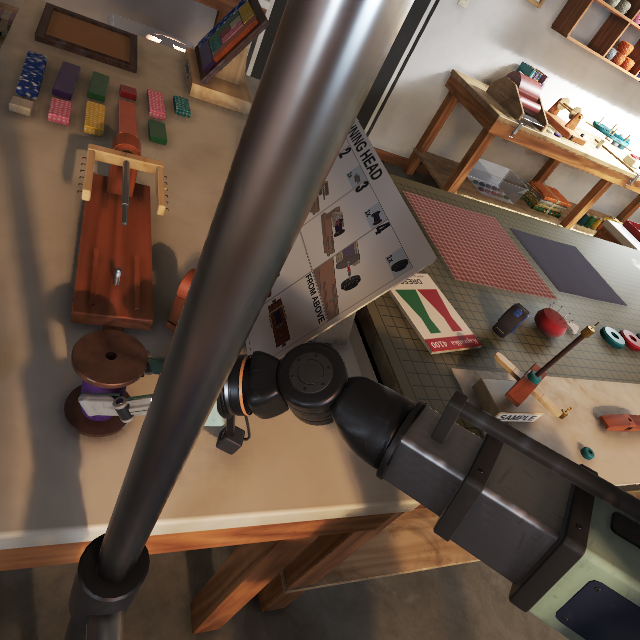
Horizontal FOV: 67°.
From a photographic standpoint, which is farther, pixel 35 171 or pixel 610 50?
pixel 610 50

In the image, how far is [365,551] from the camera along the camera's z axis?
50.44 inches

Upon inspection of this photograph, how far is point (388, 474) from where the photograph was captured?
441mm

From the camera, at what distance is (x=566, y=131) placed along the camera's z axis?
3.401 m

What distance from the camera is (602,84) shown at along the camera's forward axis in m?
3.855

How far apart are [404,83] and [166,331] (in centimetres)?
336.8

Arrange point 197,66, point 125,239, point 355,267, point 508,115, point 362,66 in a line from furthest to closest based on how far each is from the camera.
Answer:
point 508,115
point 197,66
point 125,239
point 355,267
point 362,66

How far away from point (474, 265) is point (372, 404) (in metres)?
0.854

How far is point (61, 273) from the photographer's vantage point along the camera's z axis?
66.6 centimetres

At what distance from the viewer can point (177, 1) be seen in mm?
2758

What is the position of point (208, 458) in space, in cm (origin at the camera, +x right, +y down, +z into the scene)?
(-13.3, 16.5, 57.1)

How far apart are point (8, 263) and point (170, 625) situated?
0.965 metres

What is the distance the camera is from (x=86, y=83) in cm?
104.7

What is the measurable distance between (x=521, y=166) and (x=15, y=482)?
462.1 cm

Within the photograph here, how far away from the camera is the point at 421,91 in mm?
3528

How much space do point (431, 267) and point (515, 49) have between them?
3206 millimetres

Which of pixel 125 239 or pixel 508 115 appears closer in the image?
pixel 125 239

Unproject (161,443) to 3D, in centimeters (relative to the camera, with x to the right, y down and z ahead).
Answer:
(-6.2, 4.8, 18.6)

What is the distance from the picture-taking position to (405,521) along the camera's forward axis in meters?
1.398

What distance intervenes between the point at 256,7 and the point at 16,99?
0.647 meters

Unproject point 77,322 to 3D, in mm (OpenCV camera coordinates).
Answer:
(-313, 3, 619)

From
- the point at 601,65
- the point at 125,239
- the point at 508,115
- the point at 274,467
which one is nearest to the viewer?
the point at 274,467
